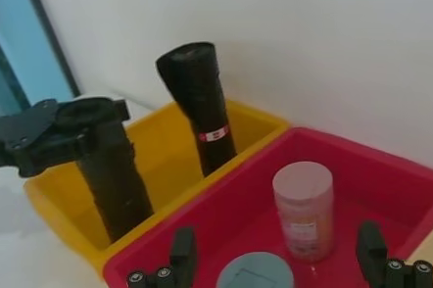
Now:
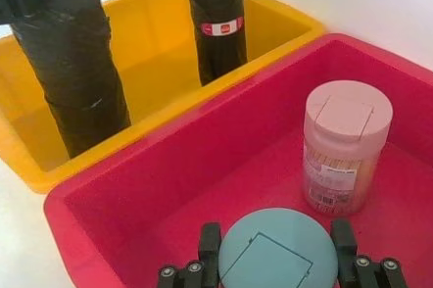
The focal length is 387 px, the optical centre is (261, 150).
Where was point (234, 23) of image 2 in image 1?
[222, 130]
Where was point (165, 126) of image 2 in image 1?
[179, 210]
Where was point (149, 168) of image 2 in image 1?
[170, 241]
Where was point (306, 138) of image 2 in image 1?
[277, 206]
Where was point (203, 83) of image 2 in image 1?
[204, 176]
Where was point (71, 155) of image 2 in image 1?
[112, 241]
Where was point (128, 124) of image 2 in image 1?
[153, 213]
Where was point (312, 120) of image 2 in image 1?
[276, 192]
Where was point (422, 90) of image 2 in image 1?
[360, 159]
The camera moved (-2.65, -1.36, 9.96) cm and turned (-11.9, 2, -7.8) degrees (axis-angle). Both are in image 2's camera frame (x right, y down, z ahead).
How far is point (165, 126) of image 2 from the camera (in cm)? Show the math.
Match in image 1: (179, 210)
Lens distortion: small
Corrected for the turn = (179, 210) rotated by (11.9, -2, 7.8) degrees = (163, 117)
Disparity in y = 117 − 126 = -9 px, too small to triangulate
Depth ≈ 22.8 cm
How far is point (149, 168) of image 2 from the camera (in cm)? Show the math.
Match in image 1: (170, 241)
Lens distortion: small
Corrected for the turn = (170, 241) rotated by (11.9, -2, 7.8) degrees = (152, 146)
Disparity in y = 146 − 168 = -22 px
Pixels from centre = 146 − 150 = -4 px
Depth = (focal length × move down − pixels from centre × move ahead) ÷ disparity = (387 × (-1.36) − (-4) × 9.96) ÷ (-22) = (-526.32 − (-39.84)) ÷ (-22) = -486.48 ÷ (-22) = 22.1 cm
